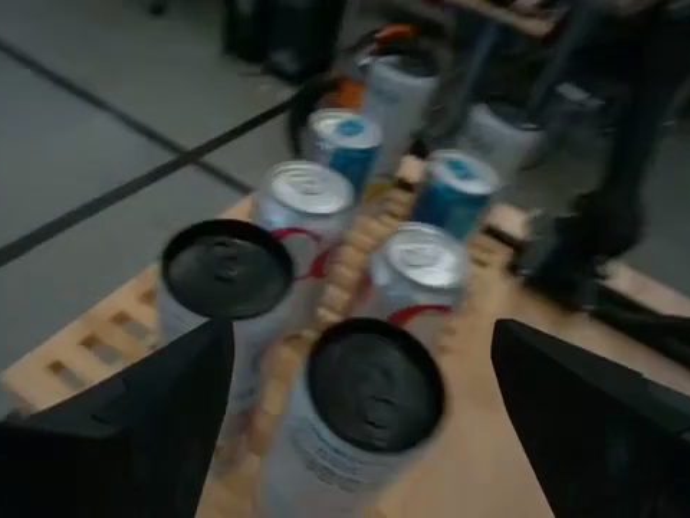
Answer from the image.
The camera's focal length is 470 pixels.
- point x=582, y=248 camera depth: 69.0 cm.
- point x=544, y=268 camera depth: 74.2 cm.
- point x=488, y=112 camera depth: 36.8 cm.
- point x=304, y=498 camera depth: 18.1 cm.
